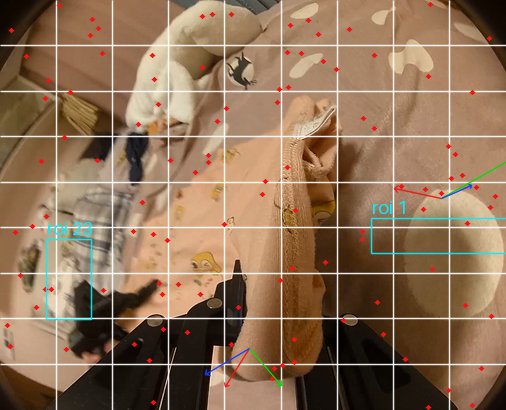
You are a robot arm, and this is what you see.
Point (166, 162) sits 449 mm from the camera.
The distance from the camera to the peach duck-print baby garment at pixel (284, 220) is 65 mm.
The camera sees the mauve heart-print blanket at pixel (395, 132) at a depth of 98 mm.
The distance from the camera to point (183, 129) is 436 mm.
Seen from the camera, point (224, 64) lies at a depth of 334 mm.
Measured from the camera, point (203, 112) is 374 mm away.
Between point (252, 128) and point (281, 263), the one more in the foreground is point (281, 263).
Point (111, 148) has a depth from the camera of 957 mm.
